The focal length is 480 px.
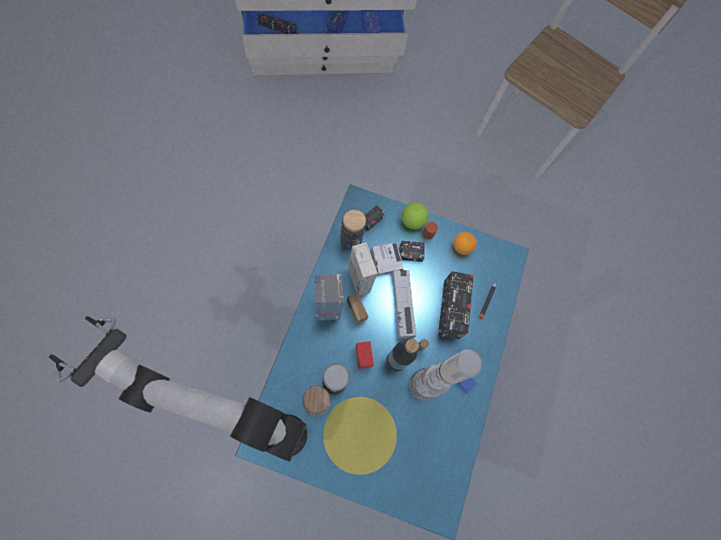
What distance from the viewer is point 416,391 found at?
50.46 inches

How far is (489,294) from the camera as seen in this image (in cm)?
141.4

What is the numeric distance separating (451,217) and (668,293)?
3.708 feet

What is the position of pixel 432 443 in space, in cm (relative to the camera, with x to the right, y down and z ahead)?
(18.9, 45.8, 127.6)

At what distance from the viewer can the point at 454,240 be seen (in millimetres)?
1434

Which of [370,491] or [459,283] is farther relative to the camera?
[459,283]

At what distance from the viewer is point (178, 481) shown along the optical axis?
1932mm

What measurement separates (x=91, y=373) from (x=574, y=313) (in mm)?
2037

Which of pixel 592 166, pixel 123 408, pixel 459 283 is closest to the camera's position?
pixel 459 283

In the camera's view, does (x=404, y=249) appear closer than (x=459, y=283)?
No

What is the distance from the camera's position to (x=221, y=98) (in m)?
2.542

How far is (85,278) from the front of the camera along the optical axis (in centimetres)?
216.7

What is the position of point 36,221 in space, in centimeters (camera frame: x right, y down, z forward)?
(-149.7, -22.3, 223.4)

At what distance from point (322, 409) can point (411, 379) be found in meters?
0.263

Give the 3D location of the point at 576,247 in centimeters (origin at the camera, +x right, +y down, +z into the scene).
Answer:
(108.5, -11.1, 243.2)

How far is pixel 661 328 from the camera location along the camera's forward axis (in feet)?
7.640

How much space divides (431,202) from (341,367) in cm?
143.3

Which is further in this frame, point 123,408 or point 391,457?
point 123,408

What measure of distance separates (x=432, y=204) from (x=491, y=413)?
1.035m

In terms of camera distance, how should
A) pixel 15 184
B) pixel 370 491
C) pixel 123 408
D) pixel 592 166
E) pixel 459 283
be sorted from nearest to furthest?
pixel 370 491, pixel 459 283, pixel 123 408, pixel 15 184, pixel 592 166

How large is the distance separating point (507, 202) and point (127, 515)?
219.3 centimetres

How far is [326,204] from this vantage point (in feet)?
7.845

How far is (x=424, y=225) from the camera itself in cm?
144.1
